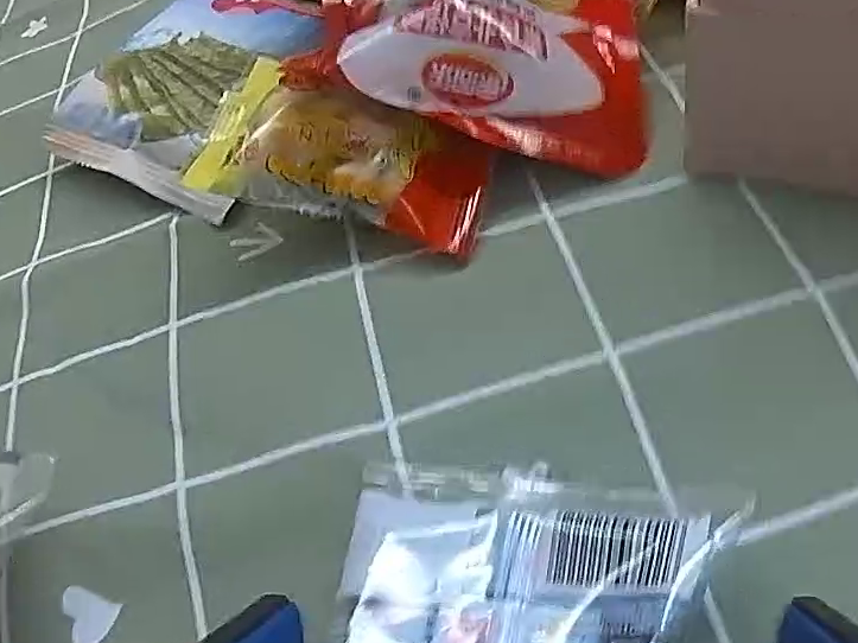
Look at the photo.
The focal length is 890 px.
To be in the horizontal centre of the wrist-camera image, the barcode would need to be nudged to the left.
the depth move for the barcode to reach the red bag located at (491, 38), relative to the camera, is farther
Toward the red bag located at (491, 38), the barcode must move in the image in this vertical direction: up.
